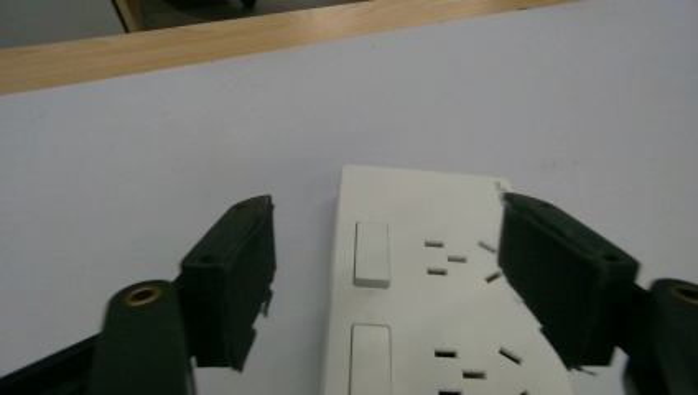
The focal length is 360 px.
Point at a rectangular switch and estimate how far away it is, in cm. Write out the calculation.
Position in the image: (371, 259)
Edges: (356, 255), (389, 255)
Size in pixels = 389 - 356 = 33 px
Physical size ≈ 1.3 cm
Depth = focal length × physical size / size in pixels = 360 × 1.3 / 33 = 14.2 cm
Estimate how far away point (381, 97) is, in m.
0.249
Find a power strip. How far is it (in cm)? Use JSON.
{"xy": [435, 328], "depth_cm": 12.8}
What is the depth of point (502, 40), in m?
0.316
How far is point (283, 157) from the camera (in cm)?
20.7
